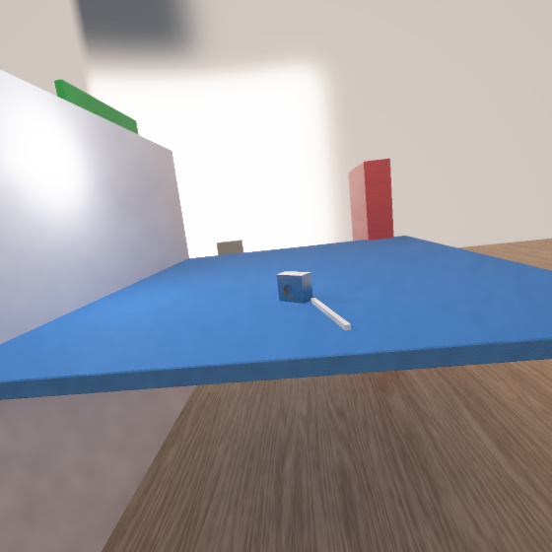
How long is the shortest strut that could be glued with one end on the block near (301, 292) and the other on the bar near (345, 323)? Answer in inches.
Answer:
0.4
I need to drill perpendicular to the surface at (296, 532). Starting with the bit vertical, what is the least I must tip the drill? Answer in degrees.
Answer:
0
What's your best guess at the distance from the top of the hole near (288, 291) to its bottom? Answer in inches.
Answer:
0.3
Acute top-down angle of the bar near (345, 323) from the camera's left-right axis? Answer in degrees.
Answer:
79
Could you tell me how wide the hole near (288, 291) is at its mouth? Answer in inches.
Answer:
1.2
